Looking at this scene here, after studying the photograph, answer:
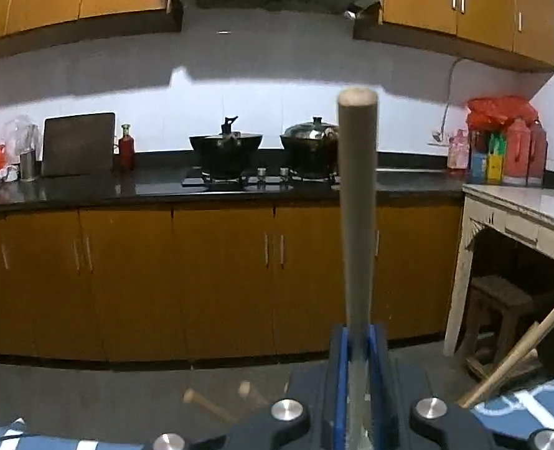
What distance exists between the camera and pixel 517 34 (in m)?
1.511

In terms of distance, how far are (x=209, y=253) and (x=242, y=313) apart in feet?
0.935

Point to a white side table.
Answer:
(545, 202)

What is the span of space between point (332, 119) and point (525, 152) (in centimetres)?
104.4

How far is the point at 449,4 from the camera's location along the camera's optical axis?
4.752 ft

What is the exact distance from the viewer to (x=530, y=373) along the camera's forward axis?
1242mm

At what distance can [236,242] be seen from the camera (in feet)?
4.713

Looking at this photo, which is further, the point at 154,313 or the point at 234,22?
the point at 234,22

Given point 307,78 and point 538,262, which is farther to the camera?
point 307,78

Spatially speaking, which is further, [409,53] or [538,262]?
[409,53]

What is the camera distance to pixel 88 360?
1500 mm

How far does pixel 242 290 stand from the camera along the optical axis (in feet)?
4.904

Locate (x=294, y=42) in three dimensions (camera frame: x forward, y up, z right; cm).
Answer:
(179.9, 93.2, 5.4)

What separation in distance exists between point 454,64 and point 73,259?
216.0 centimetres

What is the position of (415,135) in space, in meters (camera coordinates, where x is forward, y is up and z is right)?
(1.981, 0.507, 0.752)

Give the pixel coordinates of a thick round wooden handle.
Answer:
(355, 209)

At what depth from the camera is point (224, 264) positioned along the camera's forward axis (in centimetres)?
145.5

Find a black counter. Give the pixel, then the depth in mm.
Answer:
(140, 185), 1491 mm

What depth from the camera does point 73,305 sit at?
141.9cm

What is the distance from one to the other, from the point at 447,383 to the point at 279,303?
78.5 centimetres
